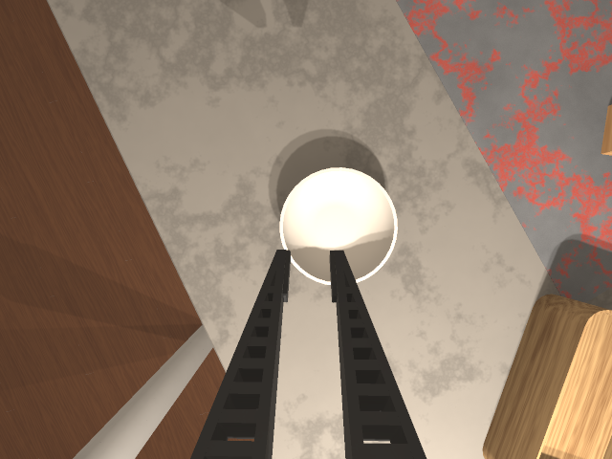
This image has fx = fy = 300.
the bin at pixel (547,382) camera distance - 27 cm
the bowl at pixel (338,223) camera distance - 30 cm
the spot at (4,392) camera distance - 119 cm
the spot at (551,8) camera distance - 30 cm
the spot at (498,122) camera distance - 30 cm
